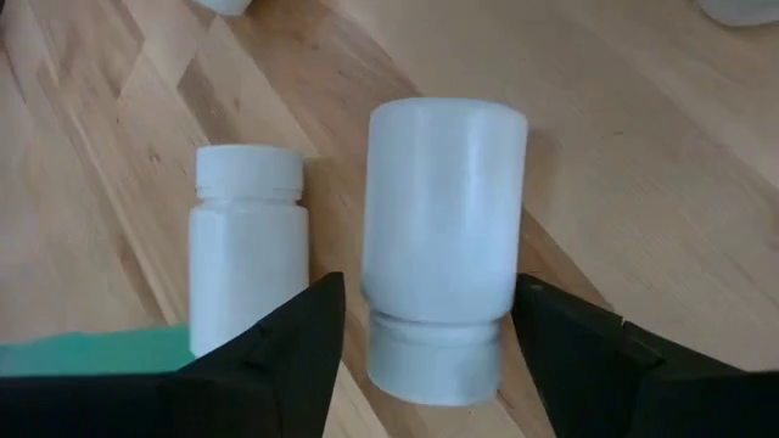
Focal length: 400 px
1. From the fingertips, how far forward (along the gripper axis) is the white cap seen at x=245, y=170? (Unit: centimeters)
Still 2.5 centimeters.
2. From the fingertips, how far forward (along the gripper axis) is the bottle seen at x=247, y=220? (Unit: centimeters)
Still 2.0 centimeters.
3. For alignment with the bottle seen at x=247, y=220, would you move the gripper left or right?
The answer is left.
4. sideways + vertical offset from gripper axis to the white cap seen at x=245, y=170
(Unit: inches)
Move the gripper 2.3 inches left and 1.0 inches up.
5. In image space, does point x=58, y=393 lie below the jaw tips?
Yes.
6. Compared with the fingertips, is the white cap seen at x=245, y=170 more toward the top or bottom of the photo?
The white cap seen at x=245, y=170 is nearer the top of the photo than the fingertips.
